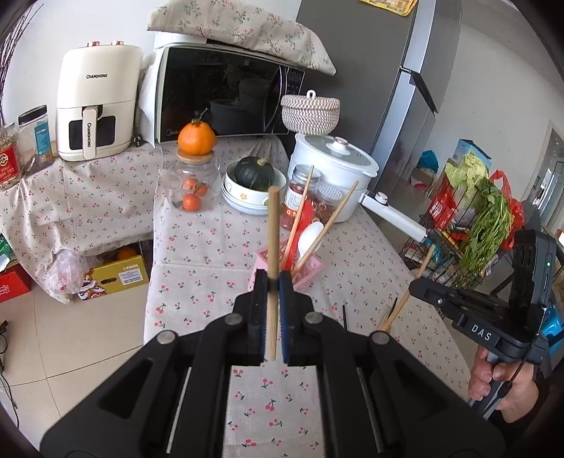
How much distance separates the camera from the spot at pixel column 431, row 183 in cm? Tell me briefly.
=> Estimated at 207.2 cm.
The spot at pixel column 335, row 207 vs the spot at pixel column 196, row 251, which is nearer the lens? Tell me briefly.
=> The spot at pixel column 196, row 251 is in front.
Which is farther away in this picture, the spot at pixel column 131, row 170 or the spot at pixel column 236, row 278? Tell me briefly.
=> The spot at pixel column 131, row 170 is more distant.
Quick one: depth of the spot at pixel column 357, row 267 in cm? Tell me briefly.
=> About 46.0 cm.
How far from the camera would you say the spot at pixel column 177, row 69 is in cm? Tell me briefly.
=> Looks like 35.7 cm.
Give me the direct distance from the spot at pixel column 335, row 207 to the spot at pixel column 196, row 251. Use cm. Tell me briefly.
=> About 29.9 cm, straight-line.
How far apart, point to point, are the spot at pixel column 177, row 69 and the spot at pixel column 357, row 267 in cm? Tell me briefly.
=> I get 60.5 cm.
